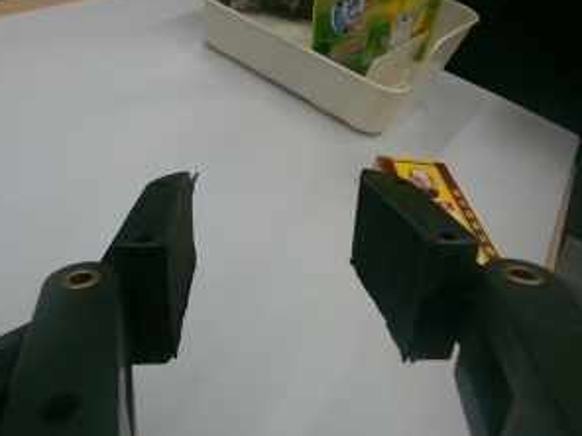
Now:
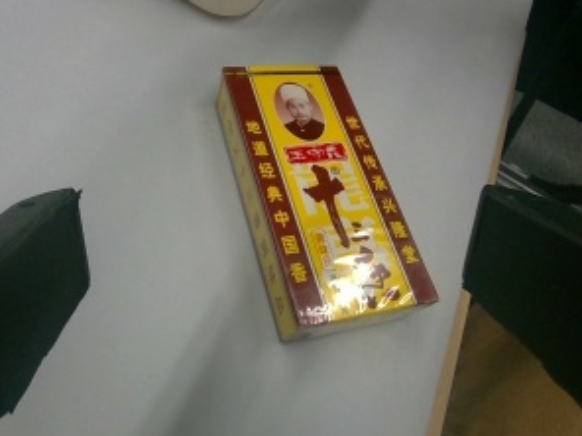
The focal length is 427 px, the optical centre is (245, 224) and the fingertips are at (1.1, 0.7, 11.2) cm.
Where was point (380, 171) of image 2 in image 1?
[475, 220]
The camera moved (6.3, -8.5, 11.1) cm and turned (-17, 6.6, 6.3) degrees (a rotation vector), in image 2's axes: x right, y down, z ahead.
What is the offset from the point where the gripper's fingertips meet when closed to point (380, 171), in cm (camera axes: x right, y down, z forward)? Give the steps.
In image 1: (475, 220)
Lens distortion: small
Corrected for the turn = (475, 220) rotated by (17, -6.6, -6.3) degrees = (417, 70)
Disparity in y = 70 - 171 = -101 px
Pixels from centre = 70 - 224 = -154 px
Depth = (focal length × move down - pixels from centre × move ahead) / disparity = (427 × (-8.5) - (-154) × 11.1) / (-101) = (-3629.5 - (-1709.4)) / (-101) = -1920.1 / (-101) = 19.0 cm
Right of the camera = (x - centre x) × depth / focal length = (380 - 245) × 19.0 / 427 = 6.0 cm
Down from the camera = (y - centre y) × depth / focal length = (171 - 224) × 19.0 / 427 = -2.4 cm
From the fingertips = (right, down, depth) - fingertips = (6.0, -2.4, 19.0) - (1.1, 0.7, 11.2) = (4.9, -3.1, 7.8) cm
Would closing now pinch that exact spot? no
